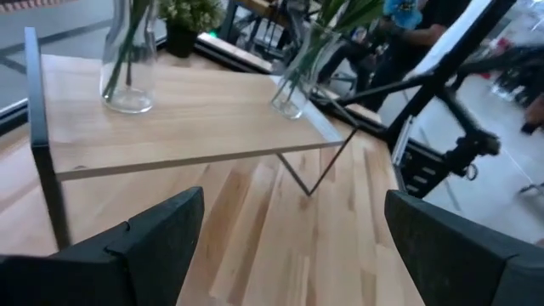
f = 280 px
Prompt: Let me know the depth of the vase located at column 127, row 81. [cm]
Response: About 29.8 cm

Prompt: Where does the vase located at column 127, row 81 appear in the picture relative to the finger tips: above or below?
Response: Above

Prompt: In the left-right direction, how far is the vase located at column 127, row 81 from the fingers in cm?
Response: 17.0 cm to the left

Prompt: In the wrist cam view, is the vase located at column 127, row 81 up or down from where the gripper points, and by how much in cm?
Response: 3.0 cm up

